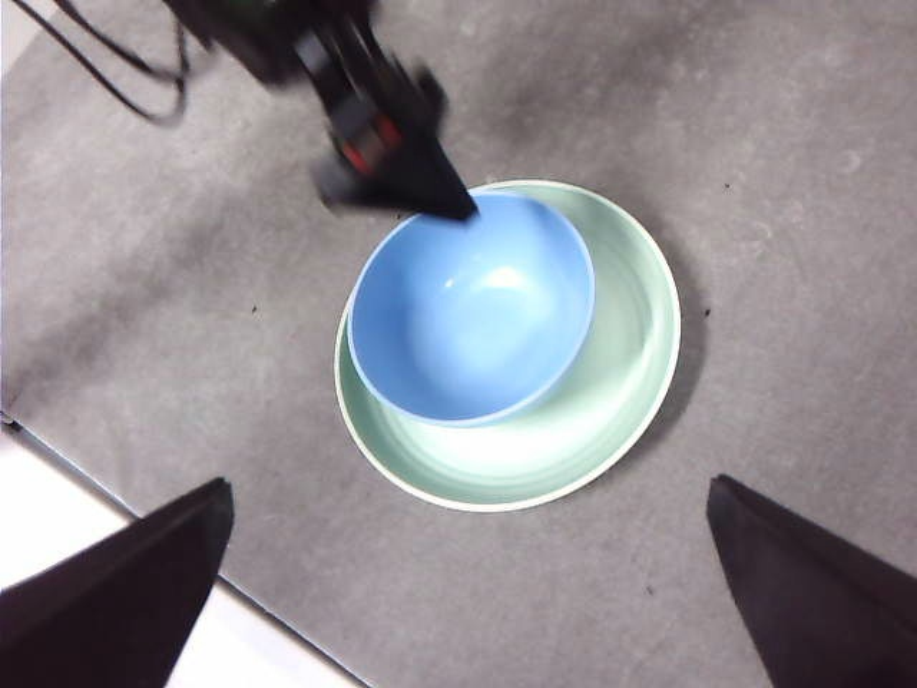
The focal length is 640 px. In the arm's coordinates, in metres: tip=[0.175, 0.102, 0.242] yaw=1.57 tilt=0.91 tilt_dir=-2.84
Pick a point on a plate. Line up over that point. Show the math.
Plate: pixel (625, 359)
Where the gripper would land: (632, 612)
Gap right in the image ≈ 0.011 m
Gap up in the image ≈ 0.128 m
Image right, in the arm's axes = (cos(yaw), sin(yaw)) = (cos(1.57), sin(1.57)) = (0.001, 1.000)
Image up, in the arm's axes = (-sin(yaw), cos(yaw)) = (-1.000, 0.001)
Move = gap right * image right + gap up * image up = 0.011 * (0.001, 1.000) + 0.128 * (-1.000, 0.001) = (-0.128, 0.011) m
Goal = tip + move = (0.175, 0.102) + (-0.128, 0.011) = (0.047, 0.113) m
Distance to move = sqrt((-0.128)^2 + 0.011^2) = 0.128 m
Lined up to begin with (within 0.02 m)? 0.128 >= 0.02, so no
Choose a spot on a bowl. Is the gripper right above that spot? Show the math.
Bowl: pixel (473, 307)
Where the gripper would land: (632, 612)
Gap right in the image ≈ -0.075 m
Gap up in the image ≈ 0.172 m
Image right, in the arm's axes = (cos(yaw), sin(yaw)) = (cos(1.57), sin(1.57)) = (0.001, 1.000)
Image up, in the arm's axes = (-sin(yaw), cos(yaw)) = (-1.000, 0.001)
Move = gap right * image right + gap up * image up = -0.075 * (0.001, 1.000) + 0.172 * (-1.000, 0.001) = (-0.172, -0.075) m
Goal = tip + move = (0.175, 0.102) + (-0.172, -0.075) = (0.003, 0.027) m
Distance to move = sqrt((-0.172)^2 + (-0.075)^2) = 0.188 m
Lined up (within 0.02 m)? 0.188 >= 0.02, so no
